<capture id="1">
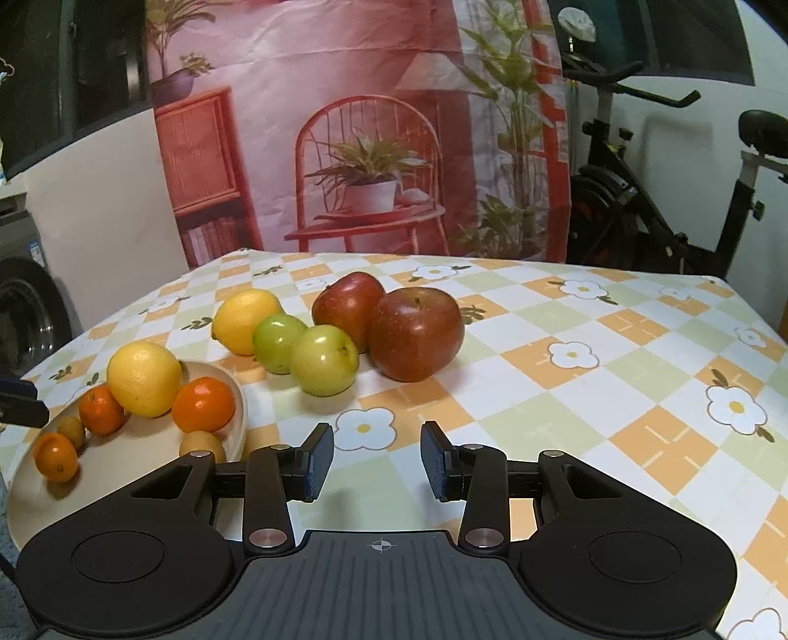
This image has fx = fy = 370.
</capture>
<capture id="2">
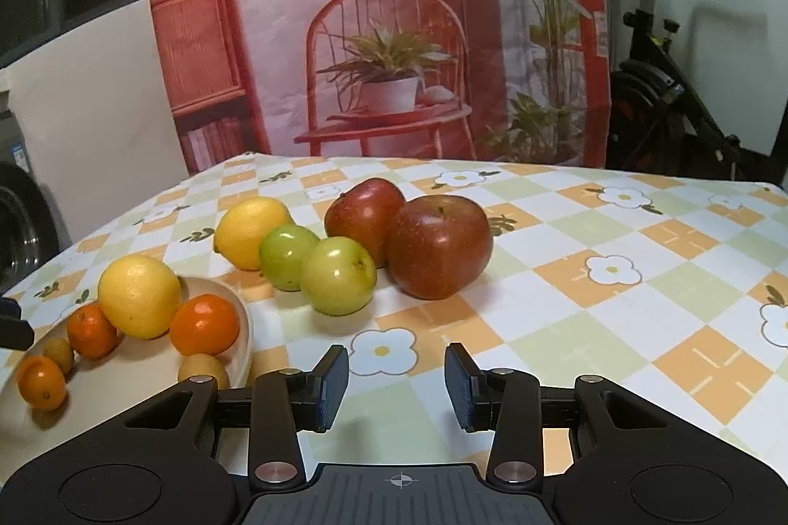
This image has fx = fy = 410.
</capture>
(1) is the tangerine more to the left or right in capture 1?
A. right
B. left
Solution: B
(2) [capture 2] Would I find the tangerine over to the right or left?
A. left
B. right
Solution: A
